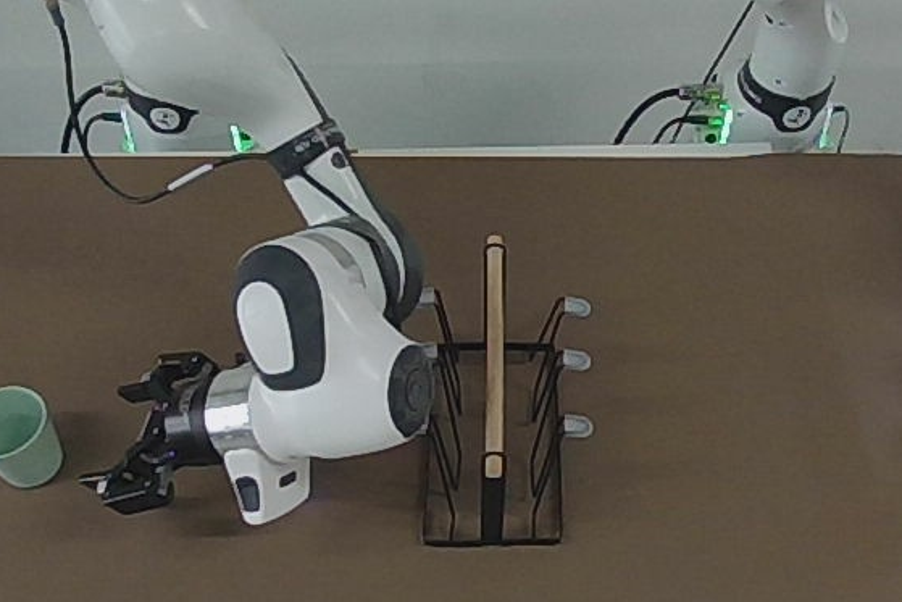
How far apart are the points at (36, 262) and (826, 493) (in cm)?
90.0
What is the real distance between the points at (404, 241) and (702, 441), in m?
0.395
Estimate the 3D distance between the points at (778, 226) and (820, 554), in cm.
41.7
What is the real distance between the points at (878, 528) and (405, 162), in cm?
69.0
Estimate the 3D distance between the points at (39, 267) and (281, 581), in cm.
49.3
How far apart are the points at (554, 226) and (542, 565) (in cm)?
43.0
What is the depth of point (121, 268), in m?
1.132
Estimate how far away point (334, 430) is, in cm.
73.9
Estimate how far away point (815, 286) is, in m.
1.132
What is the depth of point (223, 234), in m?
1.165
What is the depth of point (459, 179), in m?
1.223
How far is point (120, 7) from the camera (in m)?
0.710
